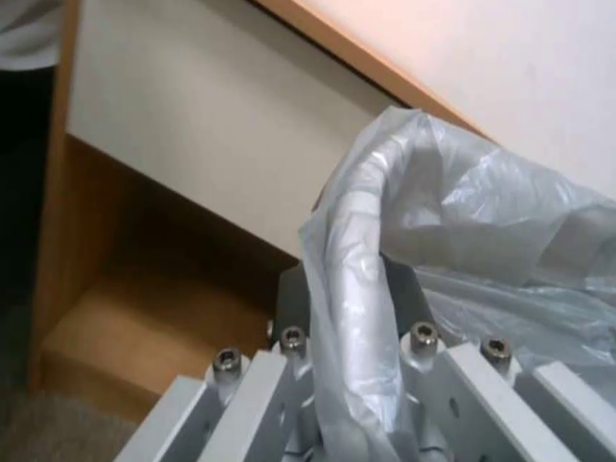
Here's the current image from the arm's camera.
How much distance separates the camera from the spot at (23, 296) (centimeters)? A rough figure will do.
49
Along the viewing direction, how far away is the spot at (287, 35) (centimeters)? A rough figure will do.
29
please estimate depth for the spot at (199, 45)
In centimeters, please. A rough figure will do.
29
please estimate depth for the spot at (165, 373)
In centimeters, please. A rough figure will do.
45
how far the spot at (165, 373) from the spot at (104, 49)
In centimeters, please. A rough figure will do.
30
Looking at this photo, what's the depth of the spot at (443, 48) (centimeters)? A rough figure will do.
59
